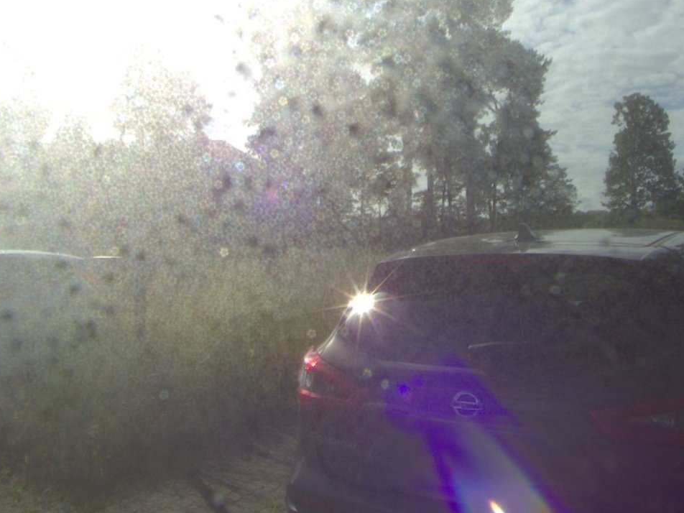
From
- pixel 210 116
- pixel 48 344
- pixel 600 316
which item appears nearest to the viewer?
pixel 600 316

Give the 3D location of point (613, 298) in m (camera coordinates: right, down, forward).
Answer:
(1.02, 0.15, 2.68)

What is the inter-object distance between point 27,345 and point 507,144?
141 feet

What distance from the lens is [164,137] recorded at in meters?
66.3

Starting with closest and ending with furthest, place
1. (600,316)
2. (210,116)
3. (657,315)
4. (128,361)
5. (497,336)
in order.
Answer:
(657,315), (600,316), (497,336), (128,361), (210,116)

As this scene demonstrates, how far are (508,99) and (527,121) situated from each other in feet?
9.83

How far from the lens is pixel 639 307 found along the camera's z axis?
8.73 feet

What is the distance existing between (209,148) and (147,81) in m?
57.3

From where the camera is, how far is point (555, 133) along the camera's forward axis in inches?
1833

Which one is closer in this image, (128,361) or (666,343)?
(666,343)

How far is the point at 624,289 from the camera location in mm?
2671

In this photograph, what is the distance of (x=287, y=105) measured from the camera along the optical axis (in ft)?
160

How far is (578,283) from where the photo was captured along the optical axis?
8.09 ft

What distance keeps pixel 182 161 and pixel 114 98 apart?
11912mm

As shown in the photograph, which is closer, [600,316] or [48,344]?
[600,316]

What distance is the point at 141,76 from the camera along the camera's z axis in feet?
21.1

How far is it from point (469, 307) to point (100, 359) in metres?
3.70

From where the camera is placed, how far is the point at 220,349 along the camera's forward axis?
6277mm

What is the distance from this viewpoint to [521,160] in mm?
46207

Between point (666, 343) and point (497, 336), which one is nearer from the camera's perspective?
point (666, 343)

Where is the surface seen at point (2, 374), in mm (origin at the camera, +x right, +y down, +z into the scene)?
(-3360, 1119, 6909)

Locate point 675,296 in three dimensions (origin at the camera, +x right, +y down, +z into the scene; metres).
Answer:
(1.08, 0.12, 2.32)

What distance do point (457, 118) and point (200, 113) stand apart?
87.8ft
